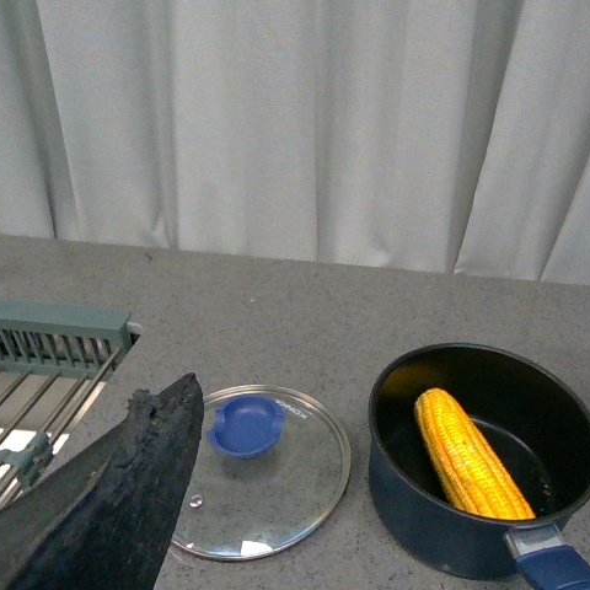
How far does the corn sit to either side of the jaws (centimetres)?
7.2 cm right.

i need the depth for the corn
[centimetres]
Around 33.9 cm.

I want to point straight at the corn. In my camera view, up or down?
Down.

